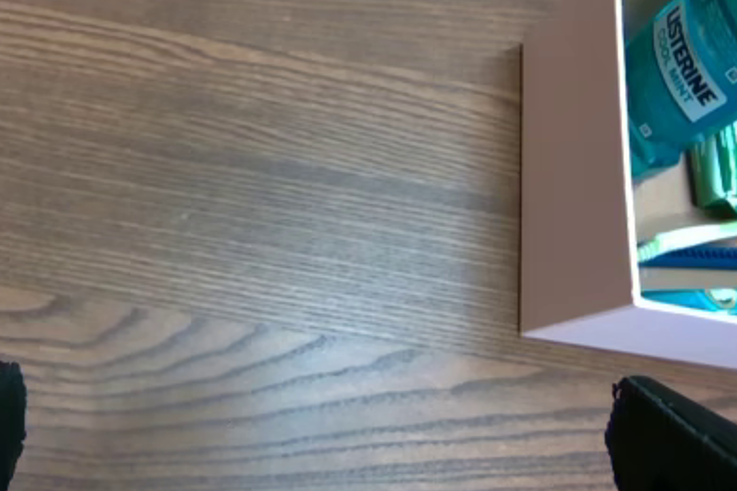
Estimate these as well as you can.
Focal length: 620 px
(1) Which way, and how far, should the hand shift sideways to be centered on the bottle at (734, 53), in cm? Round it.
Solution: Right by 18cm.
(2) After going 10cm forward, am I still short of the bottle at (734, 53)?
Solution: Yes.
